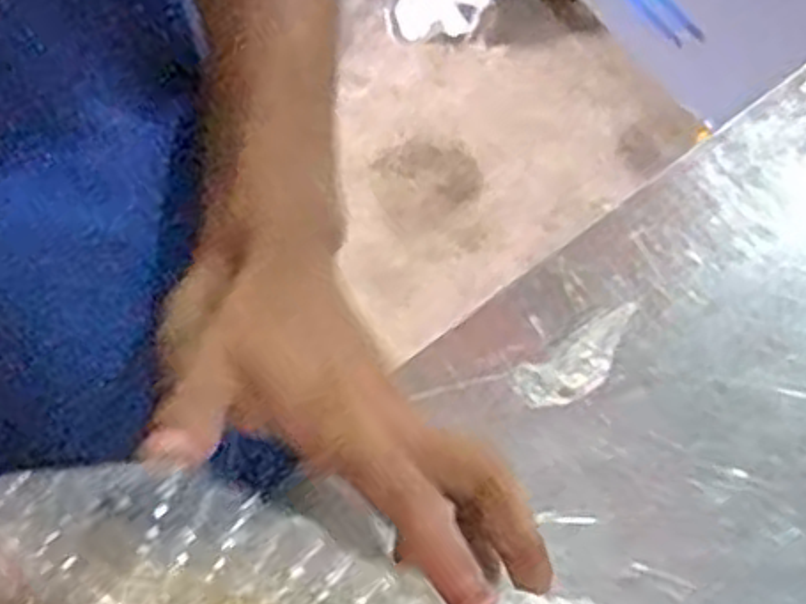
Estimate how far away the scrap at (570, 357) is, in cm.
64.8
